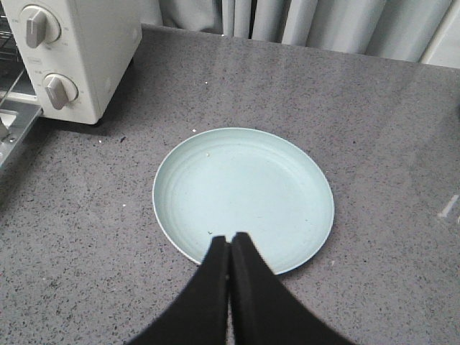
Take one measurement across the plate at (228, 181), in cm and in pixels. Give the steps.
Actual span ≈ 20.0 cm
Opposite edges: (153, 186), (333, 210)
Apparent span = √((333 − 153)² + (210 − 186)²) = 182 px
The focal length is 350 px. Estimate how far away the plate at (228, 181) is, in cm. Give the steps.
Depth = focal length × actual span / apparent span = 350 × 20.0 / 182 = 38.5 cm
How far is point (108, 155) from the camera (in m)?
0.438
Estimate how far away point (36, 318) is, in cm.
30.7
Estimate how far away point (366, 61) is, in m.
0.654
